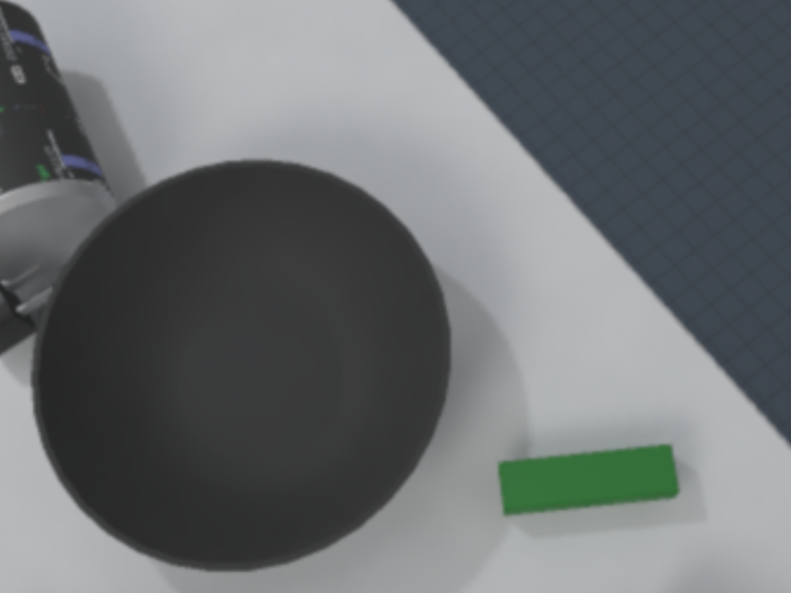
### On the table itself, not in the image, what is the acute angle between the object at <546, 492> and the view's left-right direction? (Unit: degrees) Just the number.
5

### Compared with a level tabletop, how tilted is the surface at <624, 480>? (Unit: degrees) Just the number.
0

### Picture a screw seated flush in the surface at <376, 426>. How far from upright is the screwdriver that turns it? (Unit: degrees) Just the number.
39

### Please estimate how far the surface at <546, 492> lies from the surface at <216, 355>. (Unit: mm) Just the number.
157

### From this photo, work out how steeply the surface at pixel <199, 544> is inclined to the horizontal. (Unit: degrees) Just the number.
58

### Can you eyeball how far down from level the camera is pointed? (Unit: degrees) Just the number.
71

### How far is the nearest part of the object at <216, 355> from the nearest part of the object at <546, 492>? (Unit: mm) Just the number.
35

